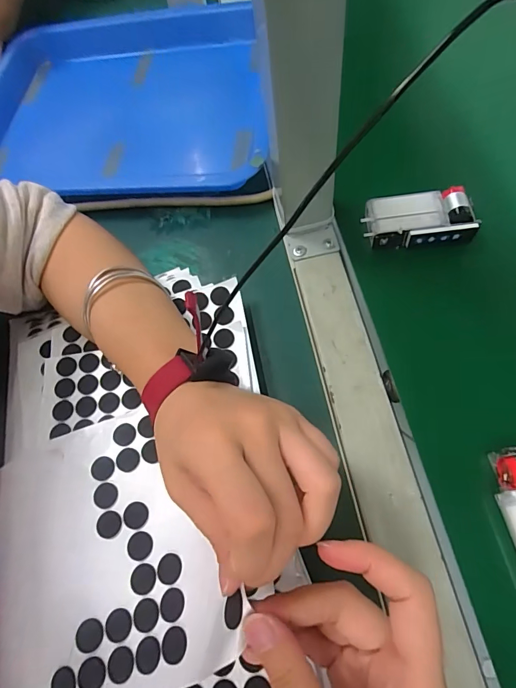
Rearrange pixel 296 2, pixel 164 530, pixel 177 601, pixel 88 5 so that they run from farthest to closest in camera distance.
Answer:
pixel 88 5
pixel 296 2
pixel 164 530
pixel 177 601

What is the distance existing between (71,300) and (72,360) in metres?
0.046

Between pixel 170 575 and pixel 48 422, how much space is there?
0.442 feet

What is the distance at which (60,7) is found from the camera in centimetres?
54.0

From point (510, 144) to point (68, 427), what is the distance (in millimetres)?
551

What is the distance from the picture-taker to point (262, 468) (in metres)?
0.162

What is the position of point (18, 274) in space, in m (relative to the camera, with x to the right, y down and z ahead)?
(-0.169, -0.049, 0.278)

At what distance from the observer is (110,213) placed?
37.2cm

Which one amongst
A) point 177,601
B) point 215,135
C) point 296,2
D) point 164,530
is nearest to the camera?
point 177,601

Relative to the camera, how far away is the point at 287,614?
16.7 centimetres

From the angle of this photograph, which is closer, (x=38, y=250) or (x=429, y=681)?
(x=429, y=681)

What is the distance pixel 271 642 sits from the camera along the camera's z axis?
6.23 inches

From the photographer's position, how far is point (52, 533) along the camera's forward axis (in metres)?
0.240

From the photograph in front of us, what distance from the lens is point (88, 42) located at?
468 mm

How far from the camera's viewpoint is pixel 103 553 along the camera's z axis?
227 mm

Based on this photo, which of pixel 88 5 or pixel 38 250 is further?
pixel 88 5

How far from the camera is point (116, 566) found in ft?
0.730

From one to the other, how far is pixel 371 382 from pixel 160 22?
467 mm

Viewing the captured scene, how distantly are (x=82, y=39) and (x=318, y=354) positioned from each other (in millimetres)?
479

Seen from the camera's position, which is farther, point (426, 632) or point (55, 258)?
point (55, 258)

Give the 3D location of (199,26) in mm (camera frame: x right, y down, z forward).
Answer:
(-65, -355, 441)

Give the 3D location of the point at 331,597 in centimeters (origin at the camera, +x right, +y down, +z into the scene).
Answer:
(3.2, 11.0, 17.1)

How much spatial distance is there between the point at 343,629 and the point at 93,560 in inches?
5.60
